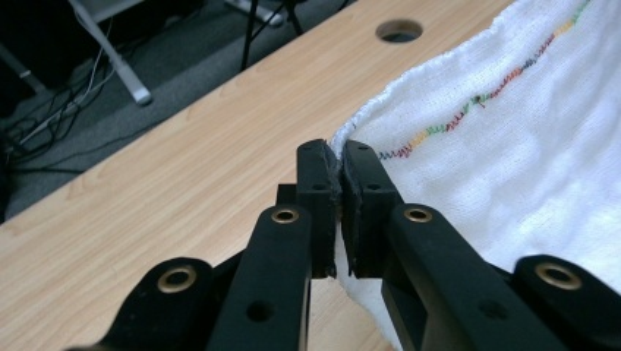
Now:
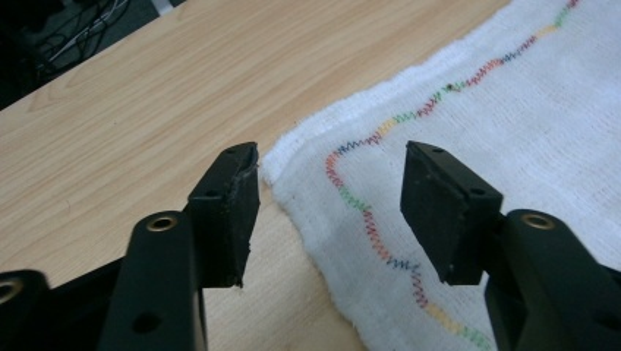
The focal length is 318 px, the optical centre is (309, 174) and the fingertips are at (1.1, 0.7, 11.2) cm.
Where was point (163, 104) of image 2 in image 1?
[184, 186]
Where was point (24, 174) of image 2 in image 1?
[70, 251]
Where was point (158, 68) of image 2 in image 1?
[176, 157]
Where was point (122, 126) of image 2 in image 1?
[152, 205]
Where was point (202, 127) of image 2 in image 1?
[219, 202]
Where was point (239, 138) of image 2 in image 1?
[249, 207]
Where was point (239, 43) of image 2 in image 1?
[239, 136]
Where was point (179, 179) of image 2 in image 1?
[206, 241]
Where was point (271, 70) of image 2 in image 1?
[266, 155]
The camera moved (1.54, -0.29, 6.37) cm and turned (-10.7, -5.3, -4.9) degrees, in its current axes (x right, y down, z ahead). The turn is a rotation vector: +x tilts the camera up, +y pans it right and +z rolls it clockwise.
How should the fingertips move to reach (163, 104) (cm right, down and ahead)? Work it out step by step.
Match in image 1: (184, 186)
Lens distortion: small
With the camera's turn undone = (184, 186) rotated by (10.7, 5.3, 4.9) degrees = (217, 117)
Shift in x = 217 - 163 = 54 px
Pixels from centre = 217 - 309 = -92 px
Depth = (focal length * move right - pixels from centre * move ahead) / shift = (318 * 1.54 - (-92) * 6.37) / 54 = (489.72 - (-586.04)) / 54 = 1075.76 / 54 = 19.9 cm
Right of the camera = (x - centre x) * depth / focal length = (163 - 309) * 19.9 / 318 = -9.1 cm
Down from the camera = (y - centre y) * depth / focal length = (104 - 174) * 19.9 / 318 = -4.4 cm
Offset = (right, down, depth) - fingertips = (-9.1, -4.4, 19.9) - (1.1, 0.7, 11.2) = (-10.2, -5.1, 8.7) cm
Between the fingers? no
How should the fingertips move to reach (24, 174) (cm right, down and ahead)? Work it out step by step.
Match in image 1: (70, 251)
Lens distortion: small
With the camera's turn undone = (70, 251) rotated by (10.7, 5.3, 4.9) degrees = (115, 170)
Shift in x = 115 - 24 = 91 px
Pixels from centre = 115 - 309 = -194 px
Depth = (focal length * move right - pixels from centre * move ahead) / shift = (318 * 1.54 - (-194) * 6.37) / 91 = (489.72 - (-1235.78)) / 91 = 1725.5 / 91 = 19.0 cm
Right of the camera: about -17.2 cm
Down from the camera: about 0.0 cm
Offset = (right, down, depth) - fingertips = (-17.2, 0.0, 19.0) - (1.1, 0.7, 11.2) = (-18.3, -0.7, 7.8) cm
Between the fingers? no
